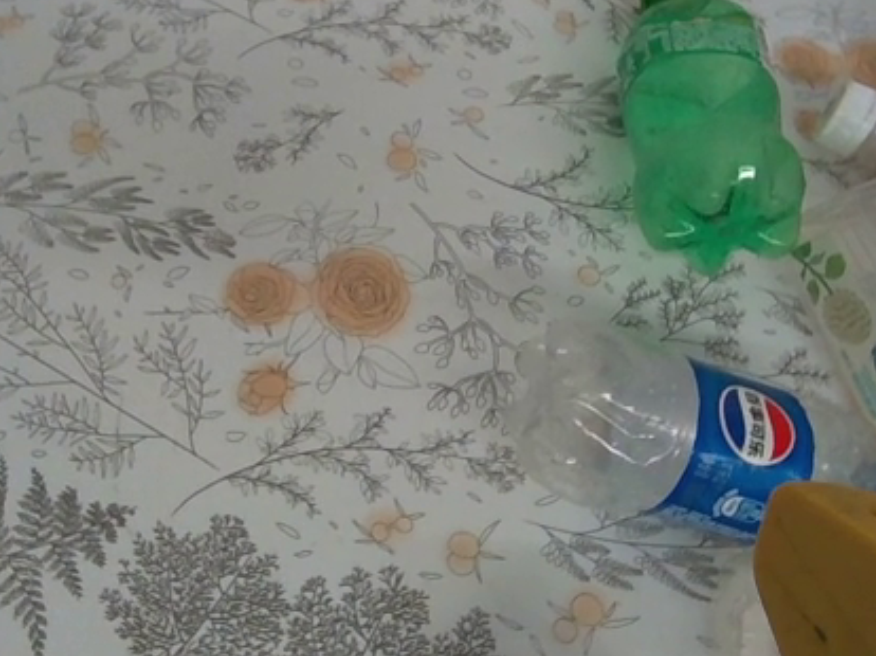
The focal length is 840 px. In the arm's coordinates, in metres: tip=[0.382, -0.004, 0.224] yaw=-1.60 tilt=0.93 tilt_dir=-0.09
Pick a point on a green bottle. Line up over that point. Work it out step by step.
Green bottle: at (695, 115)
Going straight down, the gripper lands at: (299, 618)
Error right in the image ≈ 0.152 m
Error up in the image ≈ 0.174 m
Image right, in the arm's axes = (cos(yaw), sin(yaw)) = (cos(-1.60), sin(-1.60)) = (-0.029, -1.000)
Image up, in the arm's axes = (-sin(yaw), cos(yaw)) = (1.000, -0.029)
Move = error right × image right + error up × image up = 0.152 × (-0.029, -1.000) + 0.174 × (1.000, -0.029) = (0.170, -0.157) m
Goal = tip + move = (0.382, -0.004) + (0.170, -0.157) = (0.552, -0.161) m
Length of the move = √(0.170² + (-0.157)²) = 0.231 m
Lined up to begin with (within 0.02 m)? 0.231 ≥ 0.02, so no
